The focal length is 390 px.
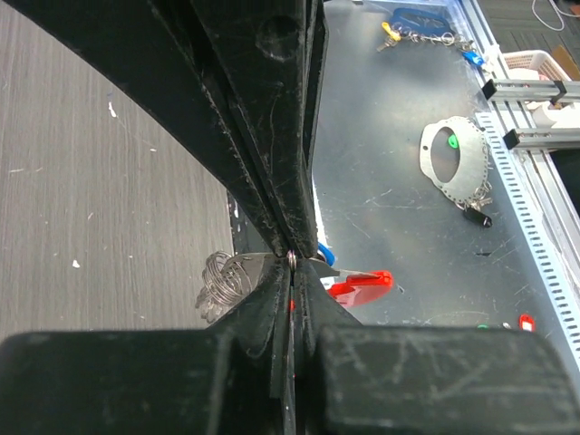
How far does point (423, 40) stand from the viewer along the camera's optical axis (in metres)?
0.77

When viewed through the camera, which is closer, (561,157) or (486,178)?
(486,178)

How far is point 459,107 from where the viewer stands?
713mm

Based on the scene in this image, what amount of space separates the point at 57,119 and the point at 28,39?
15.6 cm

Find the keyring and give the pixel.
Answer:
(291,259)

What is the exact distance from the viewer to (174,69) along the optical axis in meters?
0.07

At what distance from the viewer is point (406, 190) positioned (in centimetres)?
61.3

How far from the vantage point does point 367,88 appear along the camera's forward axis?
688 millimetres

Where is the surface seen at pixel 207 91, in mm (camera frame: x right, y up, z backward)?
(-17, 26, -81)

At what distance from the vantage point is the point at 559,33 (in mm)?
2395

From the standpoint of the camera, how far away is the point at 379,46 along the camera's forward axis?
738mm

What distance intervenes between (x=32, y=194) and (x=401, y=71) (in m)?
0.63

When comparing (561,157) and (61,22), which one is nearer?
(61,22)

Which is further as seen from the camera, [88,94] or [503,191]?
[503,191]

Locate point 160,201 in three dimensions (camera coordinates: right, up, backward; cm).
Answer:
(-17.4, 2.1, -53.0)

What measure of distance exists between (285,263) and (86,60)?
0.270 ft

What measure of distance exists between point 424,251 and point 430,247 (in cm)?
1.1

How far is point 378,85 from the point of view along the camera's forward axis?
2.283ft
